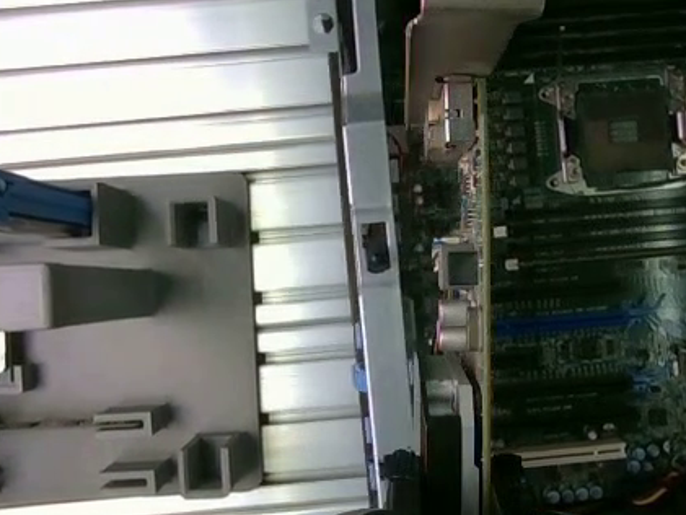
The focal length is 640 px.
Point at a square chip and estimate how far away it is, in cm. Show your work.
Location: (623, 127)
Edge pixels: (573, 132), (669, 126)
Size in pixels = √((669 - 573)² + (132 - 126)²) = 96 px
True size ≈ 6.1 cm
Depth = focal length · true size / size in pixels = 640 · 6.1 / 96 = 40.7 cm
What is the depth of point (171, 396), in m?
0.416
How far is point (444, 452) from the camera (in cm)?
14.1
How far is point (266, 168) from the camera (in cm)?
42.1
